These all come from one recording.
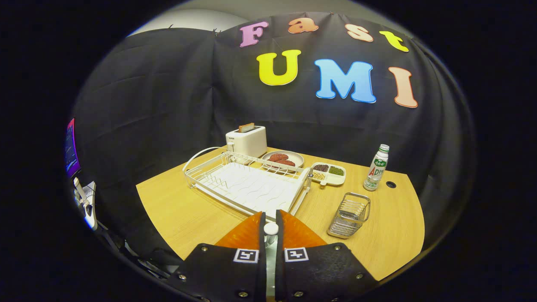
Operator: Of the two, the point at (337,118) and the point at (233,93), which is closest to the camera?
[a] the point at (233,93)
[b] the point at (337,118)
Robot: [b] the point at (337,118)
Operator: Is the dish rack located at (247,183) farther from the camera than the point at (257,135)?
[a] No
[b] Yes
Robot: [a] No
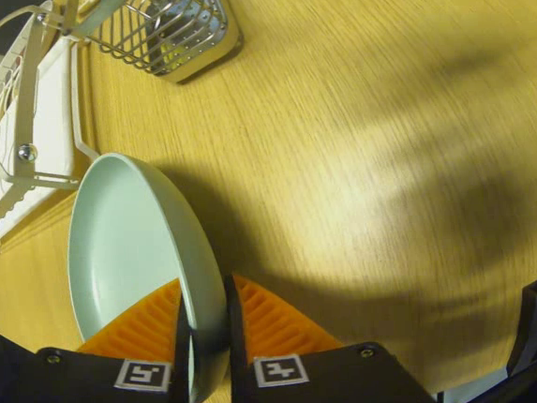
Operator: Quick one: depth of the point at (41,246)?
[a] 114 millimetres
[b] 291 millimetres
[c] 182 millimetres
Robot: [b] 291 millimetres
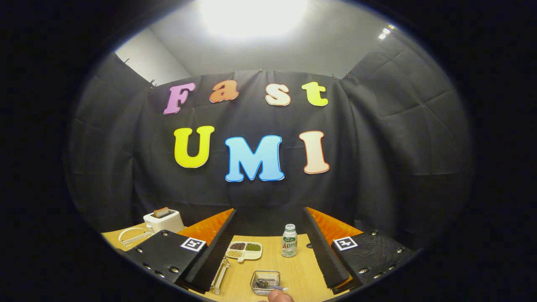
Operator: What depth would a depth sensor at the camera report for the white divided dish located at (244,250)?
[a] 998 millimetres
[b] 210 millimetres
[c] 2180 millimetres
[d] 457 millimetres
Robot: [d] 457 millimetres
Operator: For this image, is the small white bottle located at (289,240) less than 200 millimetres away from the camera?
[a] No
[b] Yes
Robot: [a] No
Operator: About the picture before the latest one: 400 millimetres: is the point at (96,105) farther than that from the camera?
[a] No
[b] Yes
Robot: [a] No
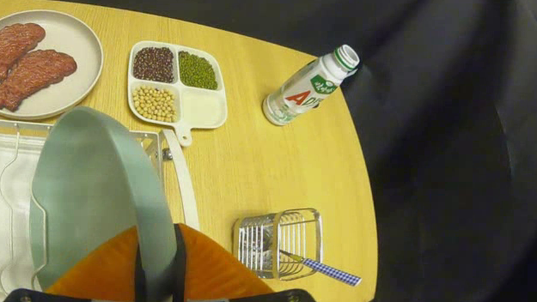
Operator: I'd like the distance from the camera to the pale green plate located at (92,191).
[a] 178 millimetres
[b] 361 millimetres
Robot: [a] 178 millimetres
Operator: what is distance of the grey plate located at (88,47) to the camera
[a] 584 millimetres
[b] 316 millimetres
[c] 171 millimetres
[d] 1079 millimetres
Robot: [b] 316 millimetres
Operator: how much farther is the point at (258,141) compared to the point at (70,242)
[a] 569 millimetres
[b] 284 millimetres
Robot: [b] 284 millimetres
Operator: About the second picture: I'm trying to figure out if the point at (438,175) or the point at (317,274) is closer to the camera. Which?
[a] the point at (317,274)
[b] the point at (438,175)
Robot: [b] the point at (438,175)
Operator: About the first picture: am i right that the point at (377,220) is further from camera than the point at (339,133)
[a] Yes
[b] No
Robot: [b] No
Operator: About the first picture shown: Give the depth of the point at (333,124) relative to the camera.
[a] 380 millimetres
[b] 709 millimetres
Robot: [b] 709 millimetres
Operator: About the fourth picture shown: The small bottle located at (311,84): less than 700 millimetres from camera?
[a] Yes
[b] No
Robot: [a] Yes
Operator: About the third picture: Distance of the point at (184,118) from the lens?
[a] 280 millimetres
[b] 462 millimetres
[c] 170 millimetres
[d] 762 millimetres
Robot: [d] 762 millimetres
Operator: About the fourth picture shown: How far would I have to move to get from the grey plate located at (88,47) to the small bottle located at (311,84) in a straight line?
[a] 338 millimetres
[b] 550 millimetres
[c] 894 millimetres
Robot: [a] 338 millimetres
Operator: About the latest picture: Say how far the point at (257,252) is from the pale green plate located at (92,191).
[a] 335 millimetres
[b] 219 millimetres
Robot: [b] 219 millimetres
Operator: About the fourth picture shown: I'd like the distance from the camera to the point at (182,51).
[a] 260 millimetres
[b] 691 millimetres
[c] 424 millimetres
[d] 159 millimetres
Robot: [c] 424 millimetres
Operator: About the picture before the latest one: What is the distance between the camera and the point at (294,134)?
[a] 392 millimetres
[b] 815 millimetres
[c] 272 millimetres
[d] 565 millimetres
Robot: [b] 815 millimetres
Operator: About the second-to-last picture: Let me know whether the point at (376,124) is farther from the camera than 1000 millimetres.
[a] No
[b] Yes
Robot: [a] No
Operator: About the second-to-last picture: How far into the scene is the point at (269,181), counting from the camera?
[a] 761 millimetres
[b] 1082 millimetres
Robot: [a] 761 millimetres
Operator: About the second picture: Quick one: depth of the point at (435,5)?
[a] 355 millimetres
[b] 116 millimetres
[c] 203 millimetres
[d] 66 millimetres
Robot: [b] 116 millimetres
